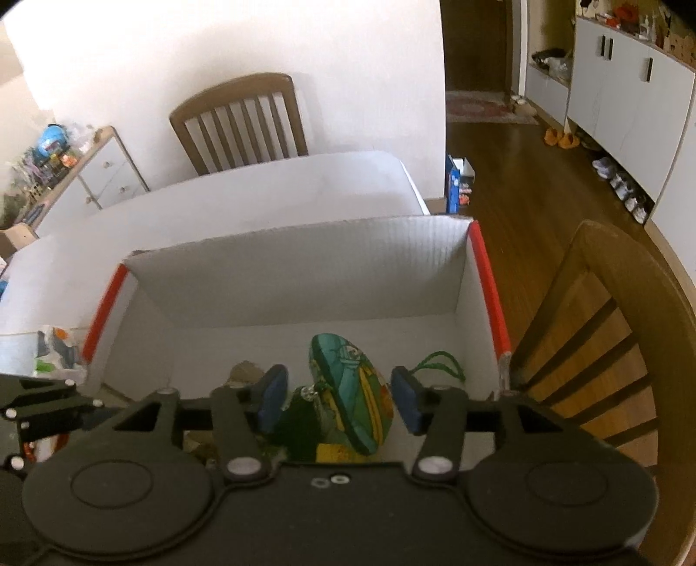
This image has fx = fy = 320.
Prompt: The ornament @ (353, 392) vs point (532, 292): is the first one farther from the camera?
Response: no

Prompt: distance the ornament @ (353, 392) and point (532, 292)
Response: The direct distance between the ornament @ (353, 392) and point (532, 292) works out to 1203 millimeters.

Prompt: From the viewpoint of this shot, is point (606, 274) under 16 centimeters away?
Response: no

